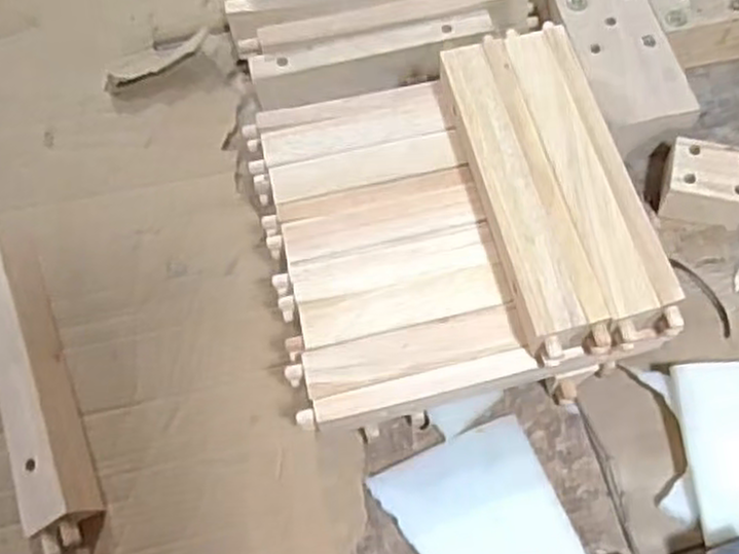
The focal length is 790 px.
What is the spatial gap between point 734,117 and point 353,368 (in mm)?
439

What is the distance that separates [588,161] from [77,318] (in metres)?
0.421

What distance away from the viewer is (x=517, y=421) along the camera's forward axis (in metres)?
0.589

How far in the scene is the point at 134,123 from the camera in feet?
2.452

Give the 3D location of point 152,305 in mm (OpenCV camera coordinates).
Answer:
(-173, 23, 672)

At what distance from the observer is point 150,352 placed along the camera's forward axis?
0.656 metres

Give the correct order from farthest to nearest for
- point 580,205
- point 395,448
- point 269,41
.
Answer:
point 269,41
point 395,448
point 580,205

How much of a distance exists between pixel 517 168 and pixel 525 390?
17.5 cm

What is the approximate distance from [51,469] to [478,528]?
0.302 m

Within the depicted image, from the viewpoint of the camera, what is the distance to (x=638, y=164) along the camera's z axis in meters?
0.698

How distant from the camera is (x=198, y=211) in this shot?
707 millimetres

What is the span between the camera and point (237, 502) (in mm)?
596

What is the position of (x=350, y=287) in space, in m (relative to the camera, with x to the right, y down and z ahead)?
(-0.012, 0.007, 0.575)

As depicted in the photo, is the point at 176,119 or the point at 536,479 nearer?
the point at 536,479

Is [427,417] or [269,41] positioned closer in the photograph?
[427,417]

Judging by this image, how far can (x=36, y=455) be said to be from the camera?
60.0 centimetres

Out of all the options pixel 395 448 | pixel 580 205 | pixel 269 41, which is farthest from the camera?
pixel 269 41

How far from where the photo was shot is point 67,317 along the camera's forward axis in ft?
2.205

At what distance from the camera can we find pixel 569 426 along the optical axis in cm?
59.3

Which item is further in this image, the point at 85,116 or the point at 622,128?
the point at 85,116

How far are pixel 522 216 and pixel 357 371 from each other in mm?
156

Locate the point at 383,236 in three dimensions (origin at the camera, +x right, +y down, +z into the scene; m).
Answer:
(0.012, -0.030, 0.593)

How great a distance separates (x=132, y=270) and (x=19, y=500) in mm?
190
